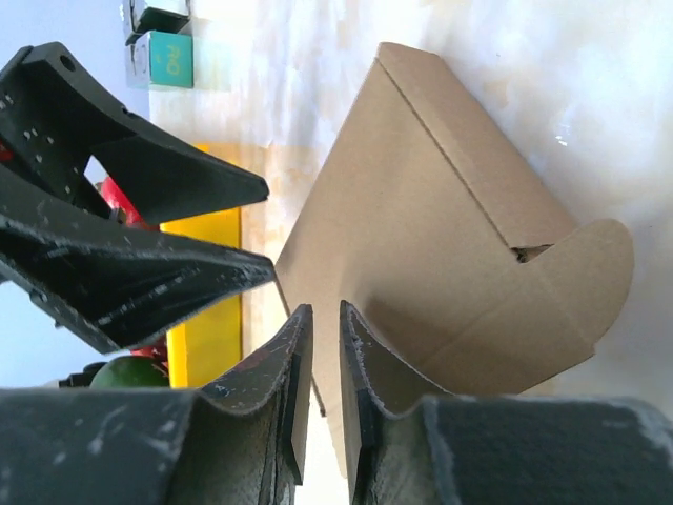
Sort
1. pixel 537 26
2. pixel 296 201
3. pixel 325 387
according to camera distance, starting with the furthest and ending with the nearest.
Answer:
pixel 296 201, pixel 325 387, pixel 537 26

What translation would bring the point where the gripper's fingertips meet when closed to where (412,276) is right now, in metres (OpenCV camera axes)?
(0.027, -0.014, -0.023)

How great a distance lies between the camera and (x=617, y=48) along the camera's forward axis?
98 mm

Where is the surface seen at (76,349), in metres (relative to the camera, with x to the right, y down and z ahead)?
(-0.495, 0.179, 0.776)

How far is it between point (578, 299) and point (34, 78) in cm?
22.3

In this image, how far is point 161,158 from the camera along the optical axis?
0.212 m

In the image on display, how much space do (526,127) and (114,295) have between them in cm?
17.2

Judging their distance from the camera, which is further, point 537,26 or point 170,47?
point 170,47

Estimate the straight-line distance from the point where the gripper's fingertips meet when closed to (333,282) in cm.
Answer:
2.0

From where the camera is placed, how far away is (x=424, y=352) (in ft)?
0.408

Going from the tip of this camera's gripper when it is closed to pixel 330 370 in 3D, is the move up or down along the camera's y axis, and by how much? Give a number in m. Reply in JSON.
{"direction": "down", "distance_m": 0.028}

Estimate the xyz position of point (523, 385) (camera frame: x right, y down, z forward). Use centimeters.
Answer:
(4.4, 3.1, 9.7)

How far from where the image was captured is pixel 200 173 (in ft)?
0.726

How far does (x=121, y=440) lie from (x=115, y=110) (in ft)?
0.683

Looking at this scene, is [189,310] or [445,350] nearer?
[445,350]

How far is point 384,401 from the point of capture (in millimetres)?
69

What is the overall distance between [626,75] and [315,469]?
0.255 metres

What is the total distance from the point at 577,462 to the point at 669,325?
0.284ft

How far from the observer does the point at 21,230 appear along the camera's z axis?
5.33 inches

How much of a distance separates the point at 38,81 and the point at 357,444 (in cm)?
20.4

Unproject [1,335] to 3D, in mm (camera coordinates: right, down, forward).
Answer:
(-574, 135, 698)

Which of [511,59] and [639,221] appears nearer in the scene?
[639,221]

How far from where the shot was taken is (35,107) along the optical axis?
177 mm

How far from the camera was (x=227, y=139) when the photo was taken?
1.115 ft

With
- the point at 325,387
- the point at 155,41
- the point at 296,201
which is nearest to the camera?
the point at 325,387

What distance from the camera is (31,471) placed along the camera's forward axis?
0.030 meters

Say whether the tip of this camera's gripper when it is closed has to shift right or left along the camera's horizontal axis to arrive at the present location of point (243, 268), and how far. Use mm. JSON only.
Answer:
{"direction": "left", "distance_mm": 38}
